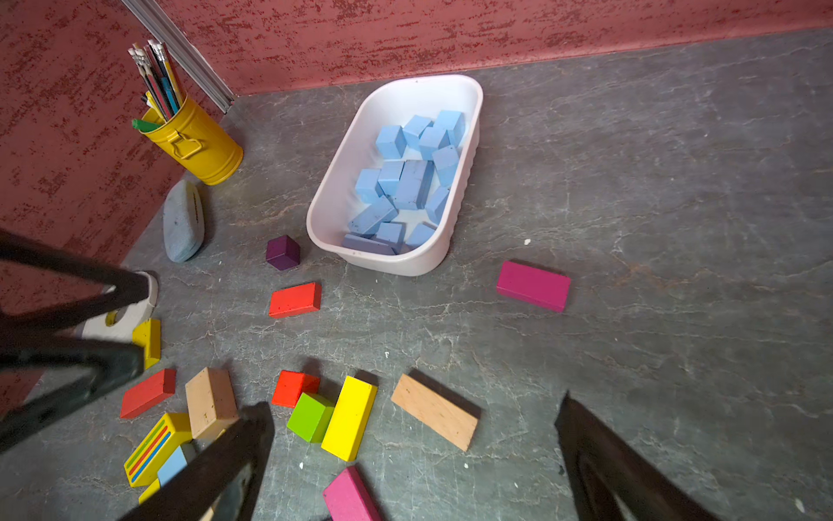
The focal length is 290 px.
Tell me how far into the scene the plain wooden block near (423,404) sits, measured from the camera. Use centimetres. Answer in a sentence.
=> From where the picture was taken, the plain wooden block near (423,404) is about 25.4 cm away.
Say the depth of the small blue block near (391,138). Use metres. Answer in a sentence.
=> The small blue block near (391,138) appears at a camera distance of 0.396 m.
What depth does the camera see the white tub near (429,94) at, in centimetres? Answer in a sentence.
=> In camera coordinates, the white tub near (429,94) has a depth of 38.7 cm.
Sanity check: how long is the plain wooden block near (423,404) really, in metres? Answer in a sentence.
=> End to end, the plain wooden block near (423,404) spans about 0.073 m.
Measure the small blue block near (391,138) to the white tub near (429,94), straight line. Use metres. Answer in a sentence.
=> The distance of the small blue block near (391,138) from the white tub near (429,94) is about 0.072 m.
